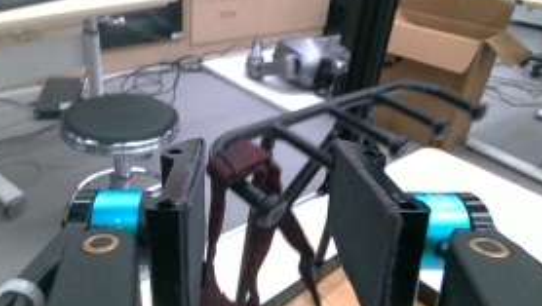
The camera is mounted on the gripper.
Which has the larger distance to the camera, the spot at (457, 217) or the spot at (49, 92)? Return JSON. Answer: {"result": "spot at (49, 92)"}
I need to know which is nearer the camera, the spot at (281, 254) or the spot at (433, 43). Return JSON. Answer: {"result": "spot at (281, 254)"}
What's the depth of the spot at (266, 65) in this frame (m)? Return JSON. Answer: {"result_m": 2.46}
